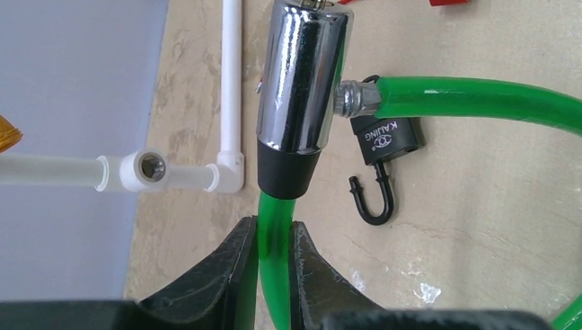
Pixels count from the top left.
### Which is further off, the lock cylinder located at 303,71 or the point at 367,75?
A) the point at 367,75 B) the lock cylinder located at 303,71
A) the point at 367,75

### So how far away from us is the point at 571,57 in this picture?
A) 26.7cm B) 45.4cm
A) 26.7cm

### Relative to the camera, is the point at 213,182 farther off than the point at 87,248?
A) Yes B) No
B) No

### What's the camera depth reading for the point at 182,22?
A) 351.9cm B) 111.3cm C) 62.6cm D) 197.9cm
C) 62.6cm

### Tell me the distance from the viewpoint to the point at 157,272.
A) 29.8cm B) 60.3cm C) 7.3cm D) 14.7cm
B) 60.3cm

